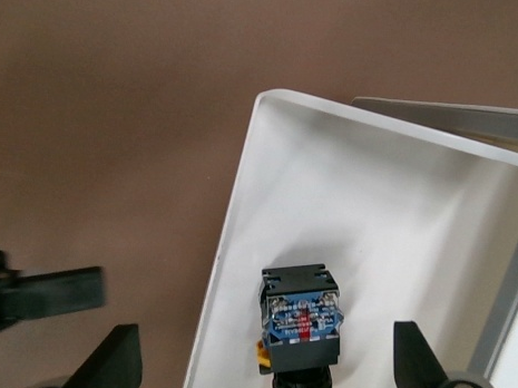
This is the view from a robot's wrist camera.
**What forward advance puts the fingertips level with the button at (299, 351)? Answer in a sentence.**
The forward distance from the fingertips along the gripper's pointing direction to the button at (299, 351) is 3.8 cm.

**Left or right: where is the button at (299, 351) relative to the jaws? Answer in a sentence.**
In the photo, the button at (299, 351) is found to the right of the gripper.

